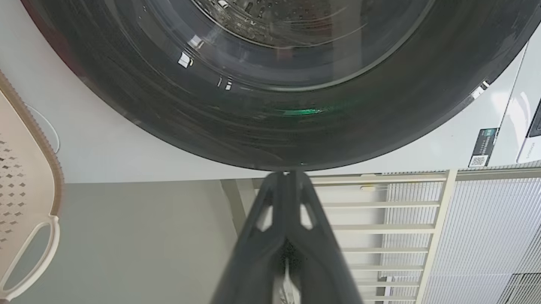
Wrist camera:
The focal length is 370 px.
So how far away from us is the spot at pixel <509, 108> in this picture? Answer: Roughly 384 mm.
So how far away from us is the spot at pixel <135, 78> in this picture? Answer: Roughly 401 mm.
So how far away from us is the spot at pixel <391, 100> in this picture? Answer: Roughly 400 mm.
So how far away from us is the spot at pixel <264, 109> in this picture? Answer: Roughly 449 mm.
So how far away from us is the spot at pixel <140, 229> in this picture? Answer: Roughly 1033 mm.
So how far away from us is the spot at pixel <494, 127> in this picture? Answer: Roughly 398 mm.
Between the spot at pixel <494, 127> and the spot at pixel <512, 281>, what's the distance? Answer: Close to 2133 mm.
